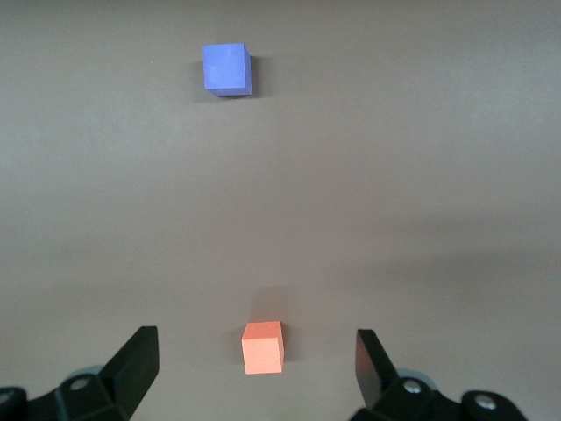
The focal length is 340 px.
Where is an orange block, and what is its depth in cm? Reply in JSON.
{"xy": [263, 347], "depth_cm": 55.5}
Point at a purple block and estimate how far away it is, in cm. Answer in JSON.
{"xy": [227, 69], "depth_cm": 47.9}
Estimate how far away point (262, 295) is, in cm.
60.0
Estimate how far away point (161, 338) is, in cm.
62.5
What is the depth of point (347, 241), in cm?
57.6
